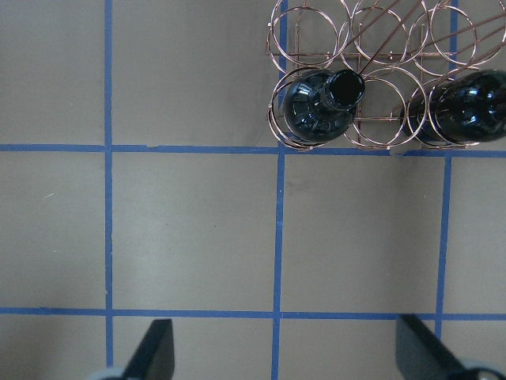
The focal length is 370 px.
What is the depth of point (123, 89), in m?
0.51
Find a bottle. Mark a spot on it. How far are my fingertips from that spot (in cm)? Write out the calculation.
Where the fingertips would meet: at (282, 325), depth ~ 16.0 cm
Bottle: at (320, 118), depth ~ 33.6 cm
Ahead = object depth - fingertip depth = 33.6 - 16.0 = 17.6 cm
Right of the fingertips ~ 4.7 cm
Down from the fingertips ~ -12.4 cm
Distance = sqrt(ahead**2 + right**2 + down**2) = sqrt(17.6**2 + 4.7**2 + (-12.4)**2) = 22.0 cm
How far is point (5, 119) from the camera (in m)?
0.51
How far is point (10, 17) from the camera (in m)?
0.50
